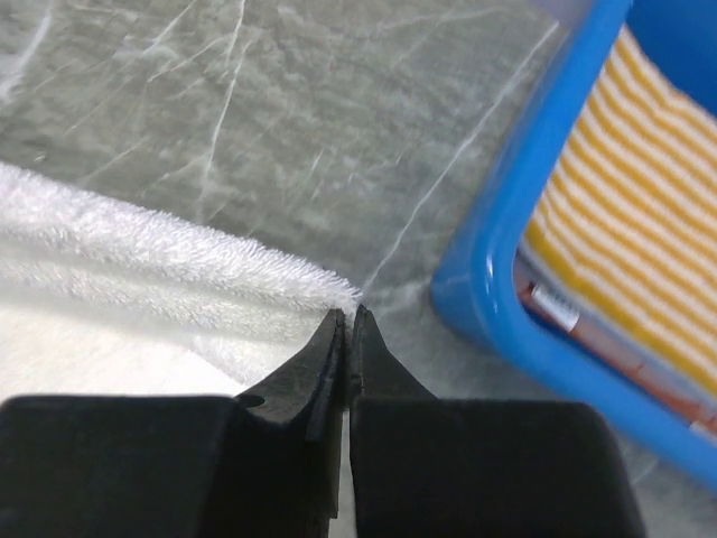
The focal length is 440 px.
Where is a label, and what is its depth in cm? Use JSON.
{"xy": [558, 308], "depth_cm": 27.7}
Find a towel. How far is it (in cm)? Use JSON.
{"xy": [621, 230], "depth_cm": 28.3}
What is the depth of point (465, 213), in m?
0.319
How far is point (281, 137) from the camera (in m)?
0.286
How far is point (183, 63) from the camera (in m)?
0.274
